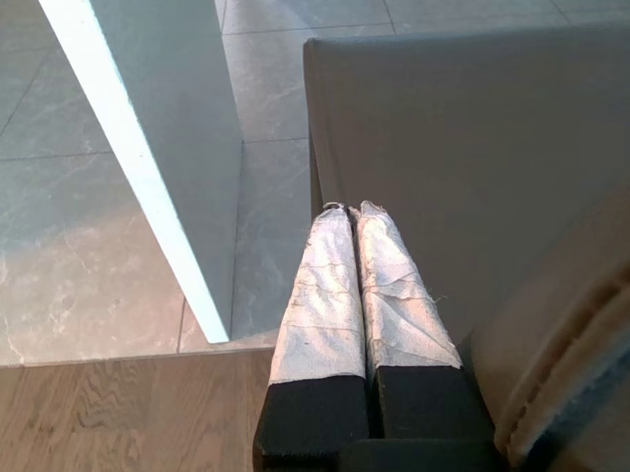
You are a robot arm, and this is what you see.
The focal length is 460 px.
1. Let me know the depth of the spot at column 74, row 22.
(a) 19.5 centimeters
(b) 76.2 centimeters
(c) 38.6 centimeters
c
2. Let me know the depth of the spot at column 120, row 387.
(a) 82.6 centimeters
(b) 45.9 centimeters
a
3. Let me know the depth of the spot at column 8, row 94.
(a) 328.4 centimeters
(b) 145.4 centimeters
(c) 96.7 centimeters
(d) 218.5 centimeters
b
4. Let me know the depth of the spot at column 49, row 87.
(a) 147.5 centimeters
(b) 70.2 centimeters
a
